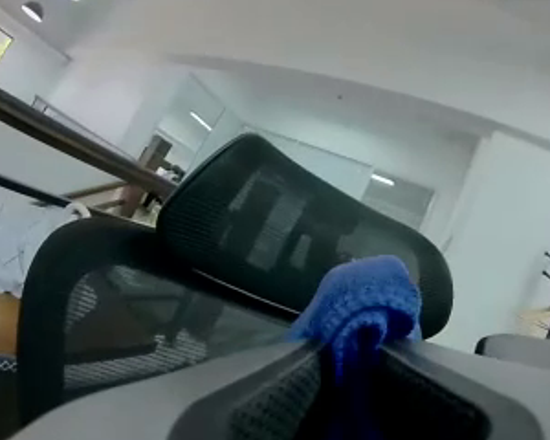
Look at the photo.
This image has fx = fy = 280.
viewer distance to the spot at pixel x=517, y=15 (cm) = 120
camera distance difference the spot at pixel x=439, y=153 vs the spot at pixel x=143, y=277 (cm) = 275
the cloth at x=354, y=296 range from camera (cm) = 9
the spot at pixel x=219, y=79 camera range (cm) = 372
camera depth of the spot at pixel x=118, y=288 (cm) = 24
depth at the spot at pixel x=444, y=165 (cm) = 295
